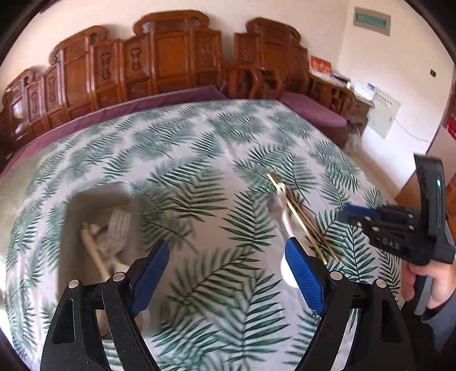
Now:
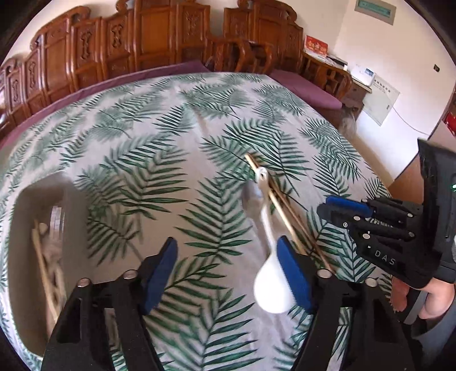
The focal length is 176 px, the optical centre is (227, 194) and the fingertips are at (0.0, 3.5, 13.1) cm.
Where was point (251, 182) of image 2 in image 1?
[274, 194]
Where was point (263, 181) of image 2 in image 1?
[282, 193]
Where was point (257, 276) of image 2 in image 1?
[281, 261]
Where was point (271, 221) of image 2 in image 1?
[290, 222]
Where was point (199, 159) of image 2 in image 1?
[232, 177]
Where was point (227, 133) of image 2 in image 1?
[251, 156]
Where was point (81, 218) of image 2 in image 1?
[137, 220]
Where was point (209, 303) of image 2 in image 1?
[249, 280]
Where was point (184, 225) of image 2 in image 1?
[227, 225]
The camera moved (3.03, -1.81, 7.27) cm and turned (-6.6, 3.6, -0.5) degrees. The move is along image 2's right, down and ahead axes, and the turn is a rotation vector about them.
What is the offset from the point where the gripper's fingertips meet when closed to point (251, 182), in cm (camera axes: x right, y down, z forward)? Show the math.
Match in image 1: (274, 194)
Lens distortion: too large to triangulate
Depth ~ 20.6 cm
Right of the camera = (x - centre x) * depth / focal length = (251 - 227) * 20.6 / 176 = 2.8 cm
Down from the camera = (y - centre y) * depth / focal length = (182 - 194) * 20.6 / 176 = -1.4 cm
Offset = (right, down, depth) - fingertips = (2.8, -1.4, 20.6) - (0.0, 3.5, 13.1) = (2.8, -4.9, 7.5) cm
Between the fingers? no
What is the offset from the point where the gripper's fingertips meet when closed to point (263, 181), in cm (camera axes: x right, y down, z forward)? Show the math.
Match in image 1: (282, 193)
Lens distortion: small
Corrected for the turn = (282, 193) rotated by (6.6, -3.6, 0.5) degrees = (271, 173)
Disparity in x = 271 - 263 = 8 px, too small to triangulate
Depth ~ 22.3 cm
Right of the camera = (x - centre x) * depth / focal length = (263 - 227) * 22.3 / 176 = 4.6 cm
Down from the camera = (y - centre y) * depth / focal length = (181 - 194) * 22.3 / 176 = -1.6 cm
Offset = (right, down, depth) - fingertips = (4.6, -1.6, 22.3) - (0.0, 3.5, 13.1) = (4.6, -5.1, 9.2) cm
Between the fingers? no
